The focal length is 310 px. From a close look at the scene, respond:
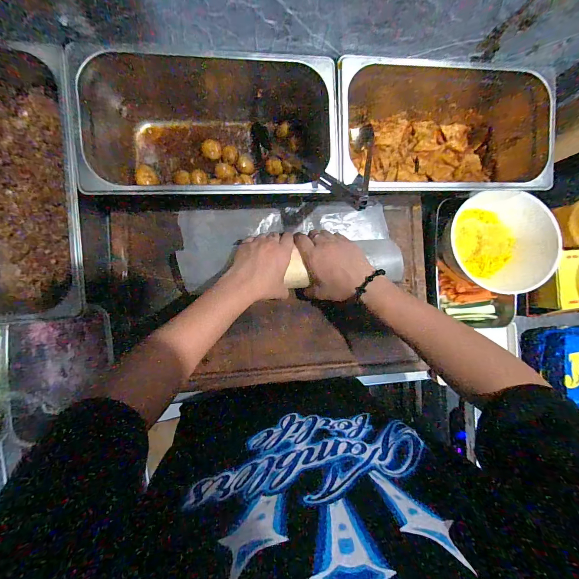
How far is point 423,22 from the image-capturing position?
357 mm

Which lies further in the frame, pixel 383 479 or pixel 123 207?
pixel 123 207

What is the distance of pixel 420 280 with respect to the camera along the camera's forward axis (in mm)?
533

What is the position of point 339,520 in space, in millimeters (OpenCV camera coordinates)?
(35, 163, 218)

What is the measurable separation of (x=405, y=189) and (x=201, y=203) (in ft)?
1.10

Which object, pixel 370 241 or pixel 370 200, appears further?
pixel 370 200

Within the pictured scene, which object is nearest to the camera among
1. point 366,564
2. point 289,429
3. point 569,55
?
point 366,564

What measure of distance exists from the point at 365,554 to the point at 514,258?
0.52 m

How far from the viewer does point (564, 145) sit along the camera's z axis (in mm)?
485

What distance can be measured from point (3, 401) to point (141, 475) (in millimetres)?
203

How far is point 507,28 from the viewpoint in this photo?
0.37 metres

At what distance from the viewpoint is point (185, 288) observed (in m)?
0.48

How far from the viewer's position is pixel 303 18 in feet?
1.14

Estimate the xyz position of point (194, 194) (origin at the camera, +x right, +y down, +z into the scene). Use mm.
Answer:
(-148, -149, 482)

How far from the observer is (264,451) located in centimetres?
29.6

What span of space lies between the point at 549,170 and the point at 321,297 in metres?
0.38

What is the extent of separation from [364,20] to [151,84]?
0.32 m

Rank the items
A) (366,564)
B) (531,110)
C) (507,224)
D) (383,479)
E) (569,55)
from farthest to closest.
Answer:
(507,224) → (531,110) → (569,55) → (383,479) → (366,564)

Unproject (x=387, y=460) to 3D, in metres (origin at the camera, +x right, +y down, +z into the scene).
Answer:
(0.093, 0.163, 0.293)

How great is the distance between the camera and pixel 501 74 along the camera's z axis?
0.48 m

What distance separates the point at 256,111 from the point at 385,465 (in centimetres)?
52.8

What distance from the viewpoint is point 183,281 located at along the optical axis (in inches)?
18.82
